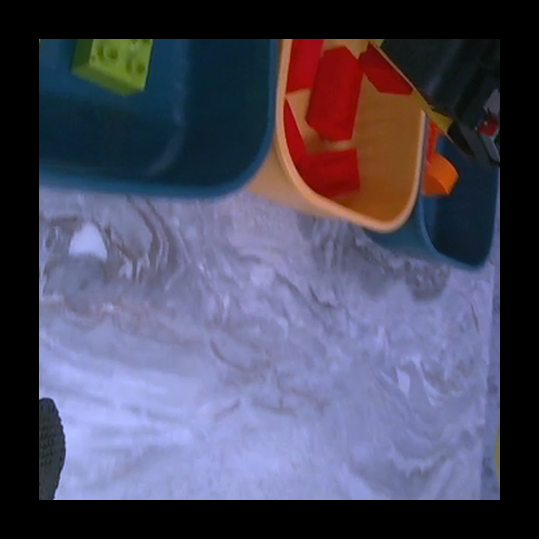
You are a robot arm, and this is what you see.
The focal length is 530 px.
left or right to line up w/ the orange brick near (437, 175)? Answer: right
